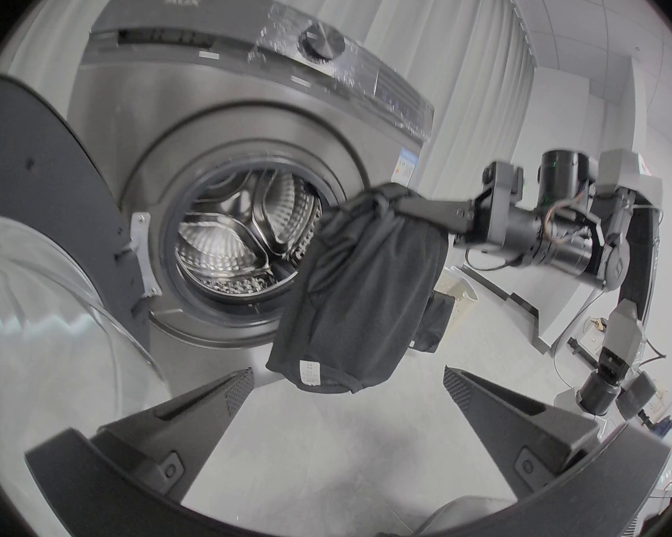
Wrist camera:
Please determine how far apart the surface at column 421, row 438 and the surface at column 527, row 276 are. Report lengths in centimeters. Reply in plain English. Answer: approx 224.0 centimeters
What's the depth of the surface at column 336, row 455 in this frame? Report lengths in centimeters. Reply in plain English. Answer: Its depth is about 42.7 centimeters.
Less than 100 centimeters between the lens and the surface at column 231, row 237? Yes or no? Answer: Yes
Give an estimate of the distance between the surface at column 231, row 237 and the garment at column 360, row 291. Report lengths in centimeters. Reply in plain English. Answer: About 52.5 centimeters apart.
